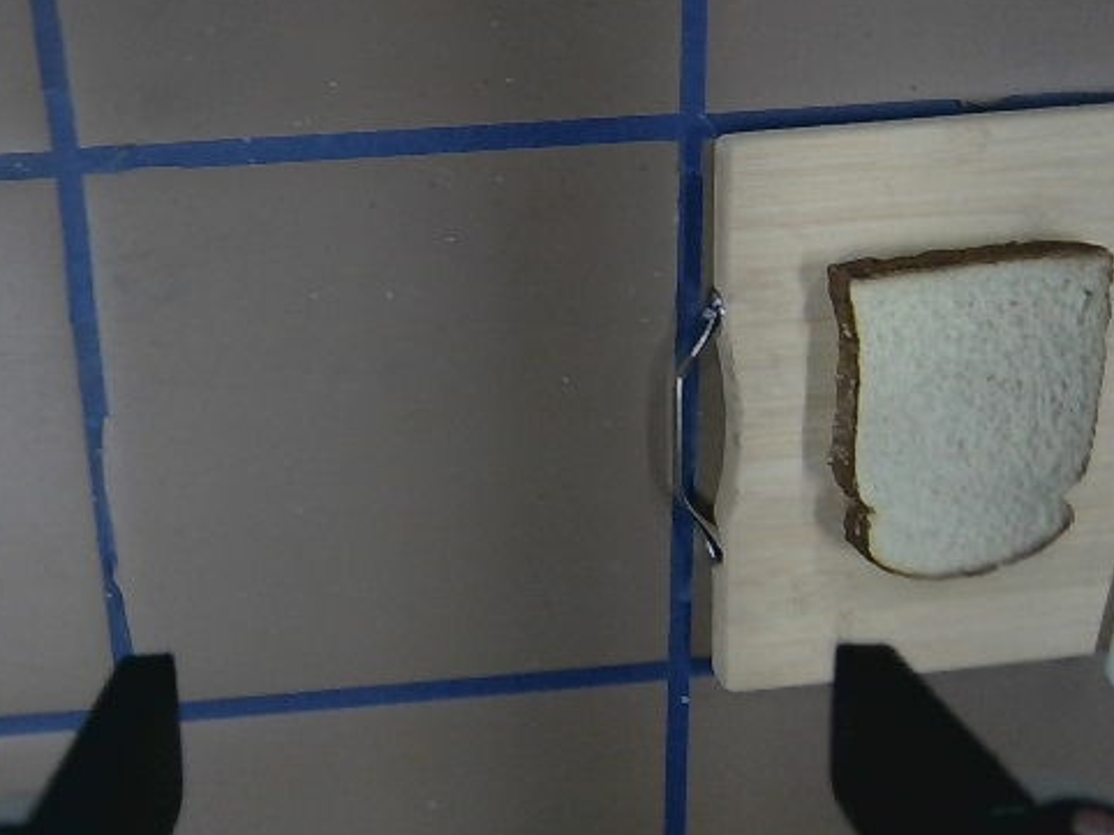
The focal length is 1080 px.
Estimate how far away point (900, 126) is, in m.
0.404
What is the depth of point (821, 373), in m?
0.425
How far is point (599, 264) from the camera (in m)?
0.423
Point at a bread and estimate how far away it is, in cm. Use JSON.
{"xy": [976, 345], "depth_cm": 41.2}
